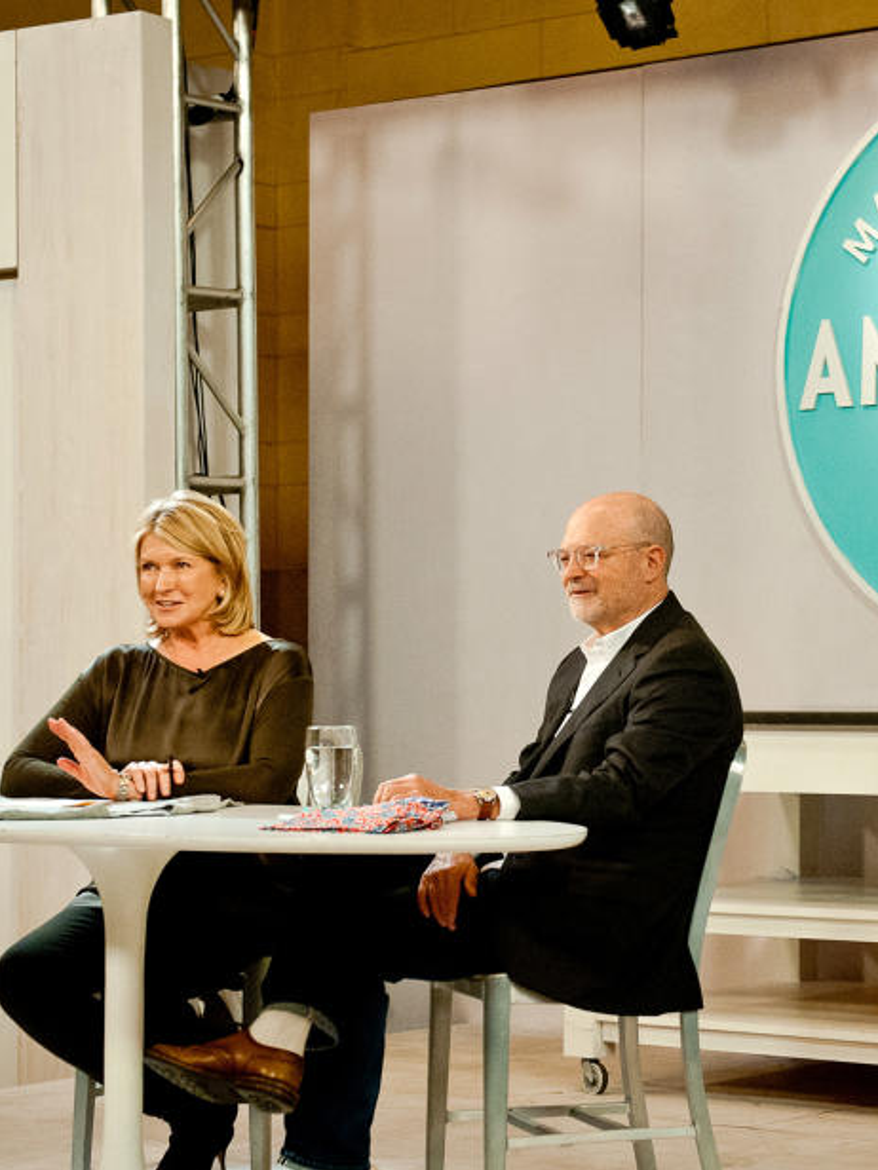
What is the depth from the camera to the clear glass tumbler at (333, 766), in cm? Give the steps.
Opposite edges: (331, 724), (331, 808)
Actual size parallel to the image plane ≈ 12.1 cm
Apparent size = 808 - 724 = 84 px
Focal length ≈ 2210 px
Depth = focal length * actual size / apparent size = 2210 * 12.1 / 84 = 318.3 cm
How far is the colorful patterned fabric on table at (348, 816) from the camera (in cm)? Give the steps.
Opposite edges: (263, 828), (449, 807)
Actual size parallel to the image plane ≈ 25.8 cm
Apparent size = sqrt((449 - 263)^2 + (828 - 807)^2) = 187 px
Depth = focal length * actual size / apparent size = 2210 * 25.8 / 187 = 304.9 cm
